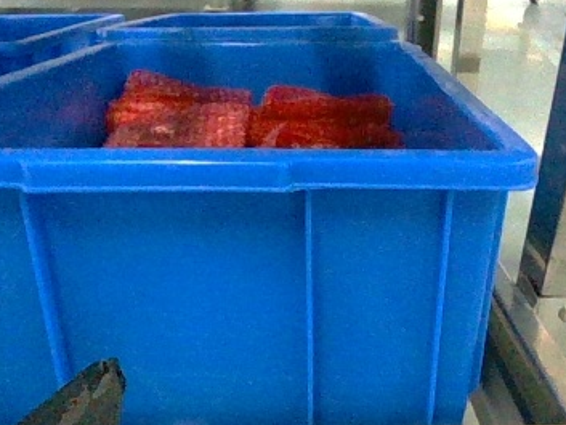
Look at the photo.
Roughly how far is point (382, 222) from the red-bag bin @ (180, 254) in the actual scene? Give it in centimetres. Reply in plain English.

The 3D distance between point (382, 222) and the red-bag bin @ (180, 254) comes to 9.8 centimetres.

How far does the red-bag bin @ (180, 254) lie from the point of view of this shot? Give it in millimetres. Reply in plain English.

In camera coordinates, the red-bag bin @ (180, 254) has a depth of 314 millimetres.

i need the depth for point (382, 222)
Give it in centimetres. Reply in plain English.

Looking through the camera, point (382, 222) is about 30.2 centimetres away.

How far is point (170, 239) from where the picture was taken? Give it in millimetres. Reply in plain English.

The range from the camera to point (170, 239) is 310 millimetres.

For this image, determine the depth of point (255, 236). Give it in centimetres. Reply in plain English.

From the viewpoint of this photo, point (255, 236) is 30.7 centimetres away.

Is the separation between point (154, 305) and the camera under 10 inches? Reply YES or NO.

NO.

